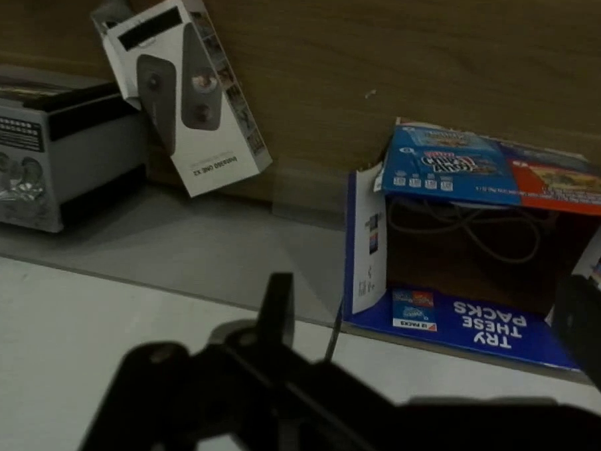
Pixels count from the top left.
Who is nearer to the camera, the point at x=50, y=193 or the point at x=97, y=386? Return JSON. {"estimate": "point at x=97, y=386"}
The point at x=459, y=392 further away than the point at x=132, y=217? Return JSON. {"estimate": false}
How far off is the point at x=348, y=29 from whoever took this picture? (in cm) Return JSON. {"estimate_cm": 60.4}
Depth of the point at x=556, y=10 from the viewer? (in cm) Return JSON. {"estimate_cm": 53.5}
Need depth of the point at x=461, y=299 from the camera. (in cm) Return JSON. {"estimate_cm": 54.5}
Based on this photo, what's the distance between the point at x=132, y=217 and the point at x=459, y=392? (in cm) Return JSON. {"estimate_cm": 48.3}
